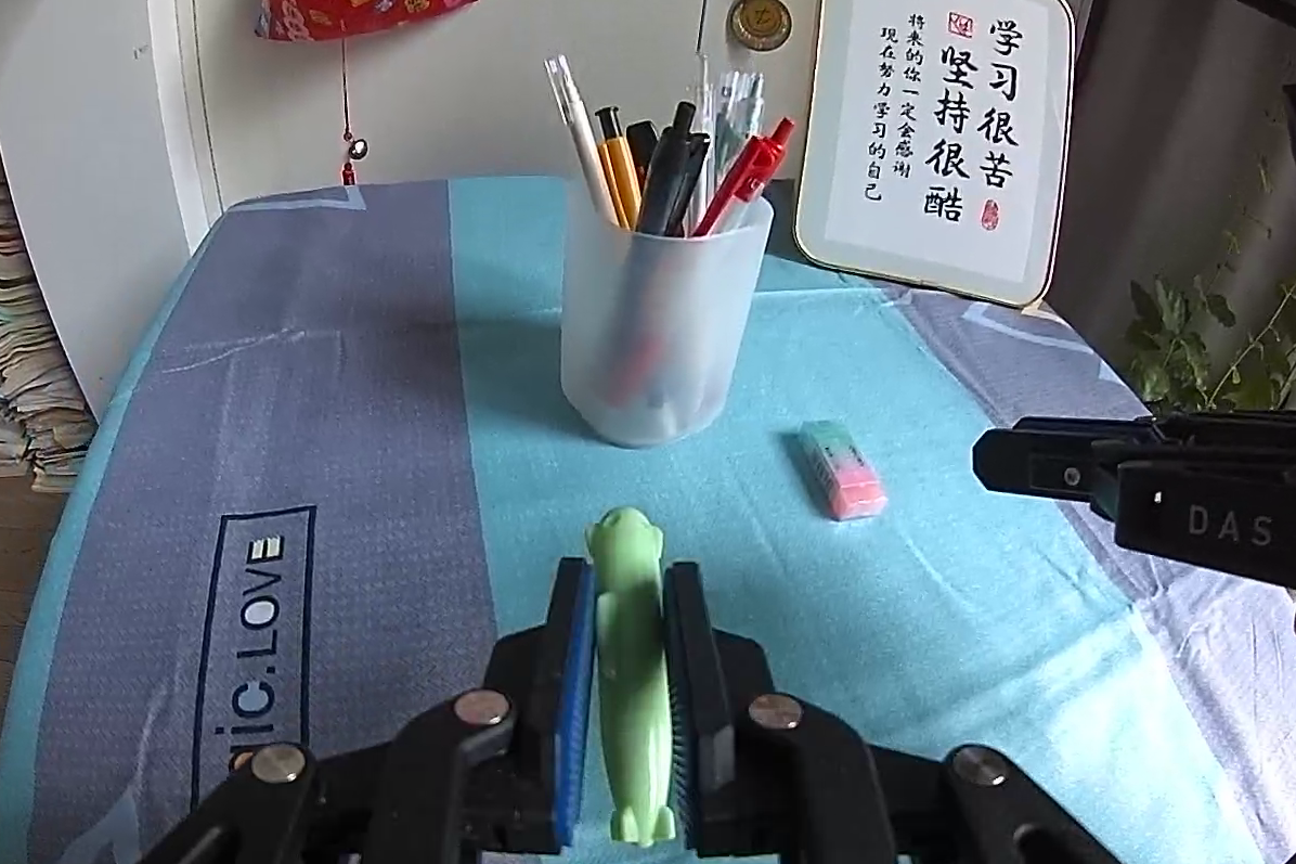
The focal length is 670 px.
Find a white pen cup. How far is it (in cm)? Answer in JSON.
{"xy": [655, 313], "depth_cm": 22.7}
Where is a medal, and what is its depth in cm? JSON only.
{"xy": [756, 21], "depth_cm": 59.2}
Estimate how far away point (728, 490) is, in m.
0.26
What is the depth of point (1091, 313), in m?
0.78
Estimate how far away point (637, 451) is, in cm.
26.8
